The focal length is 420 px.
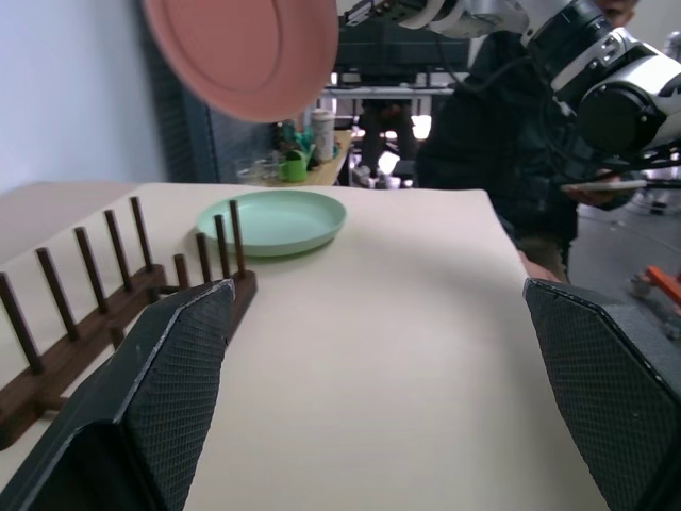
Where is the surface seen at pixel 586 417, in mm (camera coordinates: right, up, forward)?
(46, -30, 77)

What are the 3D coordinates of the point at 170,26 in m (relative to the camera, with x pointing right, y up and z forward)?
(-0.141, 0.193, 0.347)

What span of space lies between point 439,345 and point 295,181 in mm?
967

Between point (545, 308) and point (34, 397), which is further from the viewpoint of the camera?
point (34, 397)

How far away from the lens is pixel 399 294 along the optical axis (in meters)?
0.412

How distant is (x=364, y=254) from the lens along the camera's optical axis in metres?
0.490

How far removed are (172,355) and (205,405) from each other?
0.058ft

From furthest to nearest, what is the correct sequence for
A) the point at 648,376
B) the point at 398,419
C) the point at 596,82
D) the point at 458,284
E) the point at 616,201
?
1. the point at 616,201
2. the point at 458,284
3. the point at 596,82
4. the point at 398,419
5. the point at 648,376

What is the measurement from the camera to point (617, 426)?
69 millimetres

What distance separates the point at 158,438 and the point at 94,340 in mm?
315

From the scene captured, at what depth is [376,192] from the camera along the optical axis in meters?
0.688

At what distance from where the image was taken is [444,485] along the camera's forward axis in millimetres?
230

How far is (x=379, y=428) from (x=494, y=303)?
0.187 metres

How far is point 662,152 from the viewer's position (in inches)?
13.45

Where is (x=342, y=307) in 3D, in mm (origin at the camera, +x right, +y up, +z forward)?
(2, -46, 394)

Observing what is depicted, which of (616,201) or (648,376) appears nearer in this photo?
(648,376)

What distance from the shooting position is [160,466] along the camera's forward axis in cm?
6.4

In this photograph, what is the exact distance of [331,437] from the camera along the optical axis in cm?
26.0

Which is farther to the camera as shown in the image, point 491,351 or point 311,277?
point 311,277

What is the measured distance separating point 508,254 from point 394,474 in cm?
32.6

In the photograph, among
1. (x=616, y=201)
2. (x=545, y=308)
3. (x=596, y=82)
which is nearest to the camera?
(x=545, y=308)

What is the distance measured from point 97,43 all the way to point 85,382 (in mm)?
1054

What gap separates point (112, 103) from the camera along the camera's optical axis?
93.6cm
